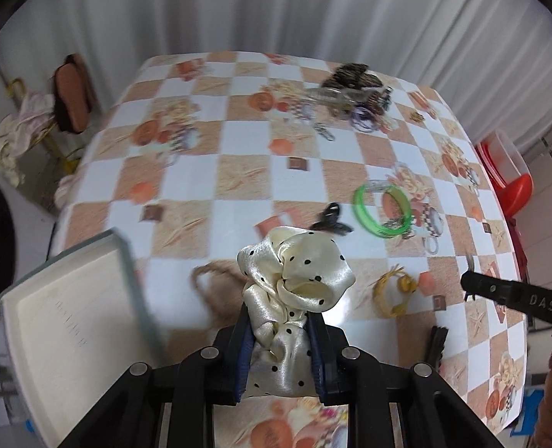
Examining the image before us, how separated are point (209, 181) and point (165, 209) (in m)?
0.058

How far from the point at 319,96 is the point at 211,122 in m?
0.173

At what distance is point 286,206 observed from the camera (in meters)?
0.258

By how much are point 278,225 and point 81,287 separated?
225 mm

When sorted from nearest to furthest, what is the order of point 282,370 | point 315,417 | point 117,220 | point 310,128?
point 282,370
point 315,417
point 117,220
point 310,128

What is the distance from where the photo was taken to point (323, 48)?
0.537 metres

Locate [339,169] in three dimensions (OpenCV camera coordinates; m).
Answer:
(0.081, -0.072, 0.293)

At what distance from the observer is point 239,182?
26.4 cm

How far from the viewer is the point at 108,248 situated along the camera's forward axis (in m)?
0.196

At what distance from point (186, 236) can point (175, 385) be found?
0.616 feet

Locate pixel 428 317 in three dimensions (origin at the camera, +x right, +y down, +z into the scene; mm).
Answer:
(180, 106, 223)

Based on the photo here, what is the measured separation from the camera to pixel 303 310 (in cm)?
10.1

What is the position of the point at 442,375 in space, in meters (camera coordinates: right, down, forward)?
(0.204, 0.179, 0.191)

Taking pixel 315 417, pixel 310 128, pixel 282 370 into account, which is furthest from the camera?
pixel 310 128

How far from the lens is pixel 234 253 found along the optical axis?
0.228 m

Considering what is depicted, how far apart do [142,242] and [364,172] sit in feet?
0.922

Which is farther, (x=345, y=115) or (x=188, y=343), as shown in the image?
(x=345, y=115)

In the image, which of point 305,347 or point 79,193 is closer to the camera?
point 305,347

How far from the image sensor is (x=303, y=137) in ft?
1.014

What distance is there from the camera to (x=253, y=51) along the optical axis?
1.901ft

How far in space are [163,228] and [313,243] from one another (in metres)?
0.178

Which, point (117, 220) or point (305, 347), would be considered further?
point (117, 220)

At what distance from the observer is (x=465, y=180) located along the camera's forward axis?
340 millimetres
